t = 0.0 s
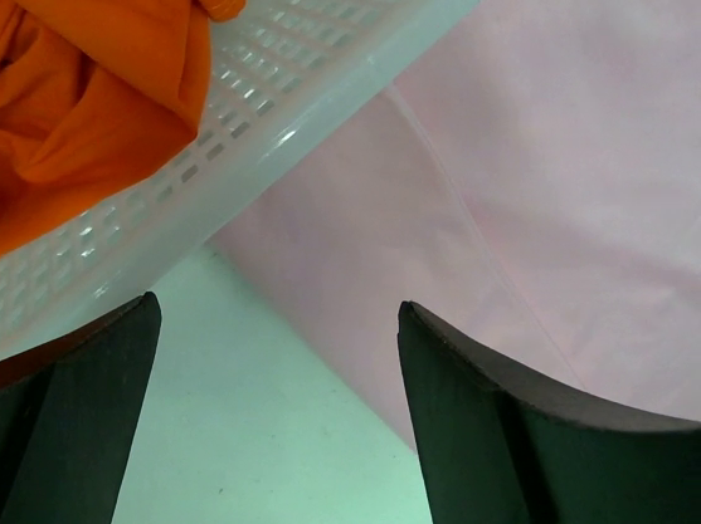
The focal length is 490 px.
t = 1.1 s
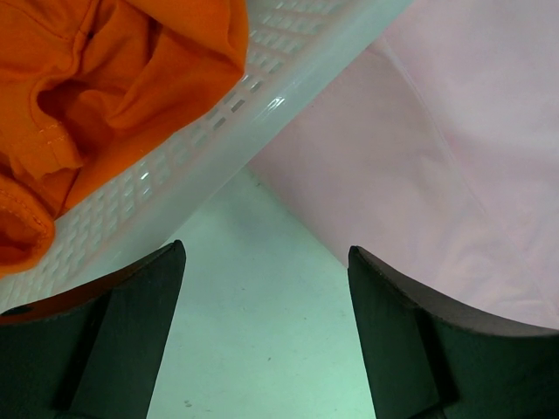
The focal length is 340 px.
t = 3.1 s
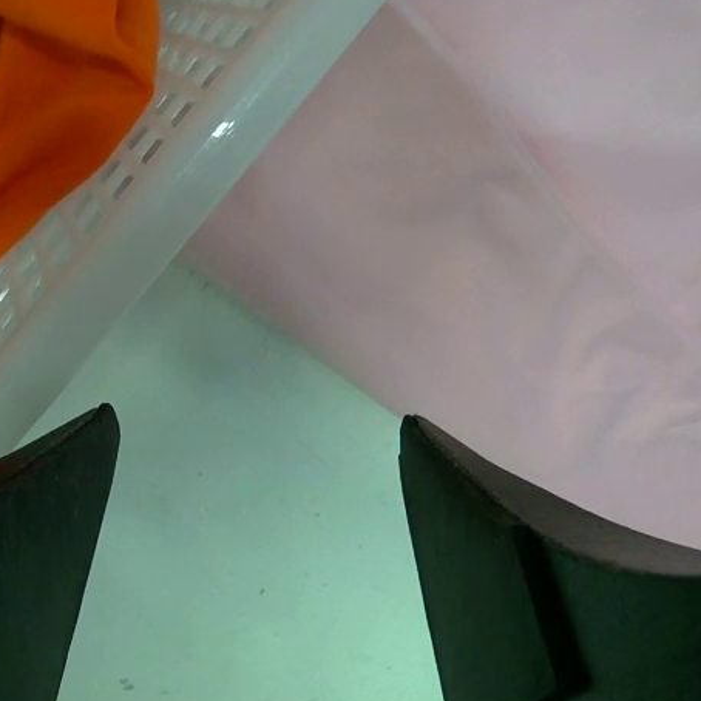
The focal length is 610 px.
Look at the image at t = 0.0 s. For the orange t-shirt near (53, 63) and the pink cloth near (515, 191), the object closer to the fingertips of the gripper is the orange t-shirt.
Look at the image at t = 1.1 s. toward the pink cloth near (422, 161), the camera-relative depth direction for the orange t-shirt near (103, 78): farther
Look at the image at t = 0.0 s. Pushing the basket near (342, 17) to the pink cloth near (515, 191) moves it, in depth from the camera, farther
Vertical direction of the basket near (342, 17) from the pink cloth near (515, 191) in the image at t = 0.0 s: up
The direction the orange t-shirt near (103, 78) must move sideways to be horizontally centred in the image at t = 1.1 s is right.
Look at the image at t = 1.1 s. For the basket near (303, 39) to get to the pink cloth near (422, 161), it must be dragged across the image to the right.
